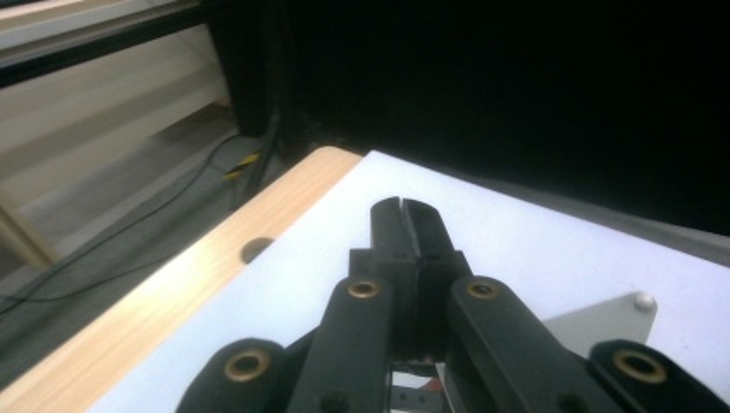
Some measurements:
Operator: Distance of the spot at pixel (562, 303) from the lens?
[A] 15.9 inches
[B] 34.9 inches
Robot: A
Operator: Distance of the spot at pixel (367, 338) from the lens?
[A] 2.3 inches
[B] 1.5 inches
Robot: A
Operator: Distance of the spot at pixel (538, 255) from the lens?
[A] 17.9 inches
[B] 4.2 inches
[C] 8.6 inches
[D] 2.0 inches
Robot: A
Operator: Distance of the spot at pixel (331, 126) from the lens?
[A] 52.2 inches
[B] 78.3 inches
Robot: A
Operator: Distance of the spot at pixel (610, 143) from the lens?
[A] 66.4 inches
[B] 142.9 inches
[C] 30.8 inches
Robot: C
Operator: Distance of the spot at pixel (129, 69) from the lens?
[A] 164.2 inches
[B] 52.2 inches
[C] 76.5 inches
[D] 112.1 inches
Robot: B
